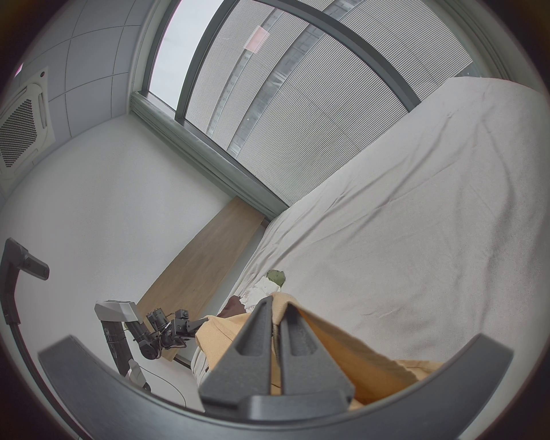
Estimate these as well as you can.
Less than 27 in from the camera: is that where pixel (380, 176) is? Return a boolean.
true
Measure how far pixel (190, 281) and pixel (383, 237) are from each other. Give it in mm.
Just about 1147 mm.
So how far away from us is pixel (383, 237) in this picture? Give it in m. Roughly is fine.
Approximately 0.32 m.
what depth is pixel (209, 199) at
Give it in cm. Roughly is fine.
It's 144 cm away.
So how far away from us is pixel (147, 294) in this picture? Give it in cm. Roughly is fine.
It's roughly 74 cm from the lens.
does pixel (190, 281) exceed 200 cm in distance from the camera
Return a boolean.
false
